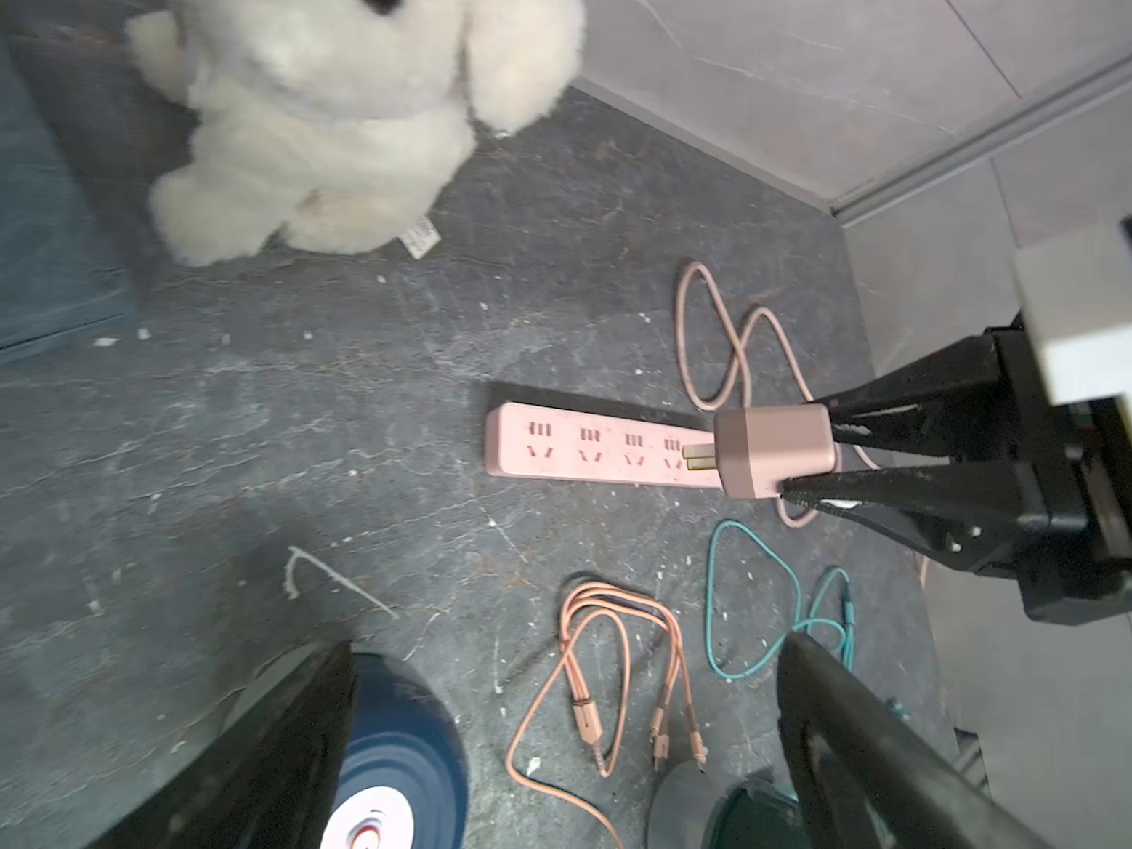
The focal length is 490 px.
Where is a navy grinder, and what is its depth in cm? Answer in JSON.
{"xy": [398, 762], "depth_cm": 16.4}
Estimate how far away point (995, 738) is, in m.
0.640
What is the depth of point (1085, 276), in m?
0.113
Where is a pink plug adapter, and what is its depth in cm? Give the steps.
Pixel: (771, 448)
Endpoints: (757, 407), (763, 498)
Size in pixels = sqrt((763 - 757)**2 + (498 - 407)**2) = 91 px
Actual size ~ 3.6 cm
Distance from the camera = focal length * actual size / size in pixels = 490 * 3.6 / 91 = 19.4 cm
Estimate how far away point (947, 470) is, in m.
0.174
